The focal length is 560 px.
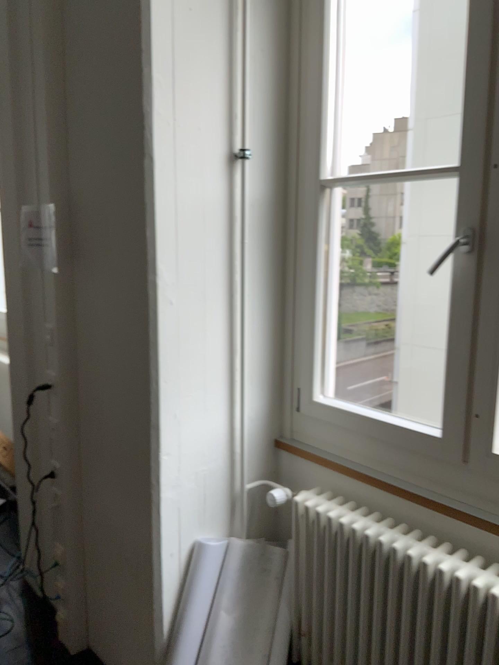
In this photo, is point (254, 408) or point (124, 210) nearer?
point (124, 210)

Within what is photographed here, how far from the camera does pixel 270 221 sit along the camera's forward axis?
1.87 m

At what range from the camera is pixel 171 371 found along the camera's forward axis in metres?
1.68

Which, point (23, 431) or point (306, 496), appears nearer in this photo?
point (306, 496)

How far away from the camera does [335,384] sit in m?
2.15

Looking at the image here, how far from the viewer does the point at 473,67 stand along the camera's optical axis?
140cm

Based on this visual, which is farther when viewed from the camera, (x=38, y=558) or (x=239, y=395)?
(x=38, y=558)

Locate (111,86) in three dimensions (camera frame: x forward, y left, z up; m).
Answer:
(1.74, 0.43, 0.75)

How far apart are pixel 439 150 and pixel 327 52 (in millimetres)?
492

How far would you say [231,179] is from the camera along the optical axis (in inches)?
68.3

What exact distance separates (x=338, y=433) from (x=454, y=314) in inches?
23.9

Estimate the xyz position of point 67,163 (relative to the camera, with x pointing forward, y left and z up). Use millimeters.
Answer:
(1942, 627, 560)

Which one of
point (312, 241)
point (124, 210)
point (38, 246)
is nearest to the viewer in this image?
point (124, 210)

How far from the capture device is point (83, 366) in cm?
204

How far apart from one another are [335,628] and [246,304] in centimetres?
106

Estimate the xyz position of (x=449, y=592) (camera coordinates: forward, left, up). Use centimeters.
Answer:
(143, -51, -68)

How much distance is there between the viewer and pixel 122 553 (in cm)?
197

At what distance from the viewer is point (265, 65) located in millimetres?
1765

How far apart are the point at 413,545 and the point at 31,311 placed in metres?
1.77

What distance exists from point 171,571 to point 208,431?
0.46 metres

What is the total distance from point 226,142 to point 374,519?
1225mm

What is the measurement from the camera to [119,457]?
195 cm

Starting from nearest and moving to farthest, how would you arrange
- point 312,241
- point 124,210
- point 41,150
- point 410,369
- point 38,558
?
point 124,210, point 312,241, point 41,150, point 38,558, point 410,369
